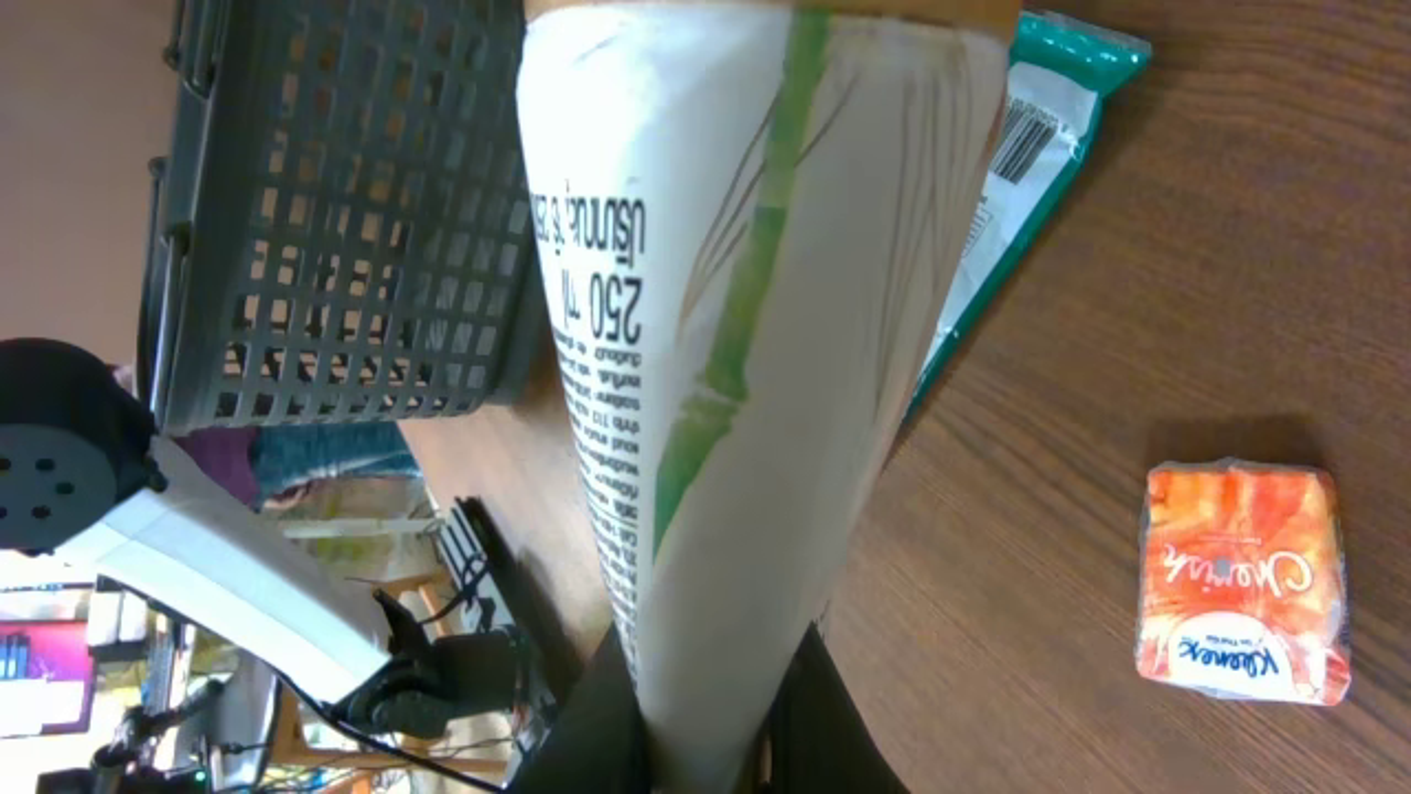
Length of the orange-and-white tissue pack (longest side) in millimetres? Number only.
76
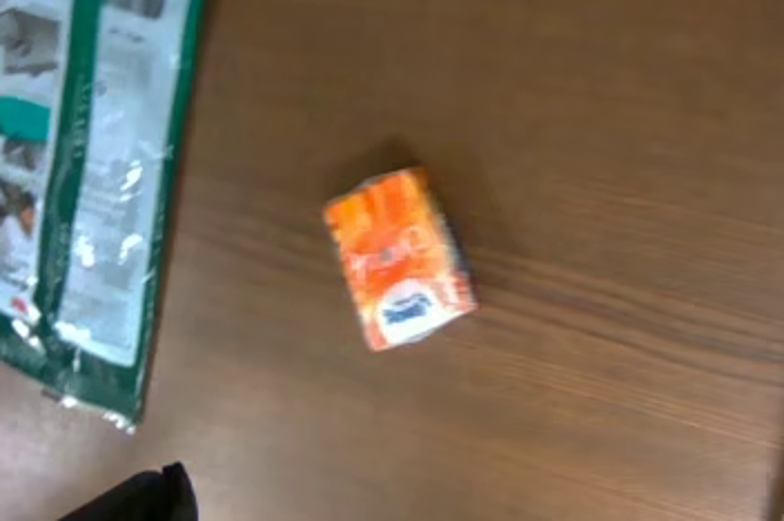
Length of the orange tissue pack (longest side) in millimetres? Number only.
77
